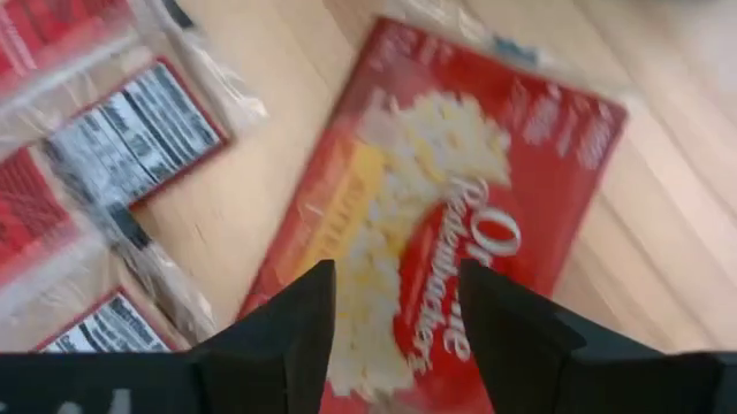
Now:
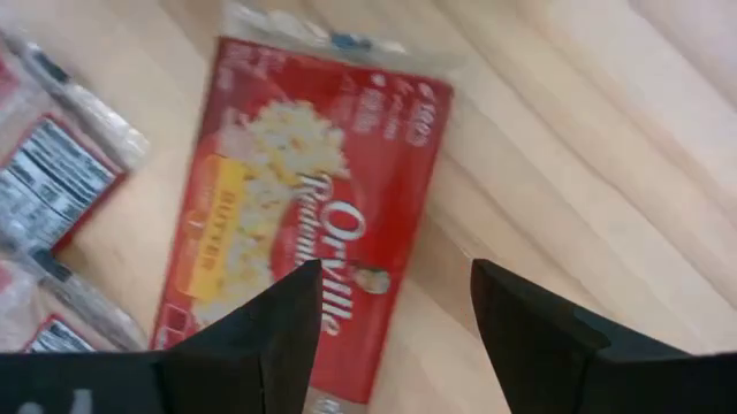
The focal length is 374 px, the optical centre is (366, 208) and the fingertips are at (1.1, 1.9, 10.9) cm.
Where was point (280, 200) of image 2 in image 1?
[422, 198]
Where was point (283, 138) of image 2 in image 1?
[439, 133]
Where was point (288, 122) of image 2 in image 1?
[447, 117]
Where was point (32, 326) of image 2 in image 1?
[92, 295]
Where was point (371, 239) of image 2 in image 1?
[523, 257]
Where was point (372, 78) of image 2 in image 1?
[549, 89]
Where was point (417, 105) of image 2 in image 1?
[594, 124]
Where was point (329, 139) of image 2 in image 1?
[493, 143]
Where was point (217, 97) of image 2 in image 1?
[365, 76]
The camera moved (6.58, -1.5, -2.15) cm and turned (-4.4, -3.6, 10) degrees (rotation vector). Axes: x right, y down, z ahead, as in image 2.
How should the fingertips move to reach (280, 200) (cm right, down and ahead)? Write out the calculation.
Same point in image 1: (422, 198)
Lens distortion: small
Without the rotation = (422, 198) rotated by (4.4, 3.6, -10) degrees = (441, 157)
Shift in x = 441 - 280 = 161 px
Pixels from centre = 441 - 366 = 75 px
Depth = (focal length * move right - pixels from centre * move ahead) / shift = (374 * 6.58 - 75 * (-2.15)) / 161 = (2460.92 - (-161.25)) / 161 = 2622.17 / 161 = 16.3 cm
Right of the camera = (x - centre x) * depth / focal length = (280 - 366) * 16.3 / 374 = -3.7 cm
Down from the camera = (y - centre y) * depth / focal length = (200 - 208) * 16.3 / 374 = -0.3 cm
Offset = (right, down, depth) - fingertips = (-3.7, -0.3, 16.3) - (1.1, 1.9, 10.9) = (-4.8, -2.2, 5.4) cm
Between the fingers? no
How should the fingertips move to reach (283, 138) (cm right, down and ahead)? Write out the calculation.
Same point in image 1: (439, 133)
Lens distortion: small
Without the rotation = (439, 133) rotated by (4.4, 3.6, -10) degrees = (448, 87)
Shift in x = 448 - 283 = 165 px
Pixels from centre = 448 - 366 = 82 px
Depth = (focal length * move right - pixels from centre * move ahead) / shift = (374 * 6.58 - 82 * (-2.15)) / 165 = (2460.92 - (-176.3)) / 165 = 2637.22 / 165 = 16.0 cm
Right of the camera = (x - centre x) * depth / focal length = (283 - 366) * 16.0 / 374 = -3.6 cm
Down from the camera = (y - centre y) * depth / focal length = (138 - 208) * 16.0 / 374 = -3.0 cm
Offset = (right, down, depth) - fingertips = (-3.6, -3.0, 16.0) - (1.1, 1.9, 10.9) = (-4.7, -4.9, 5.1) cm
Between the fingers? no
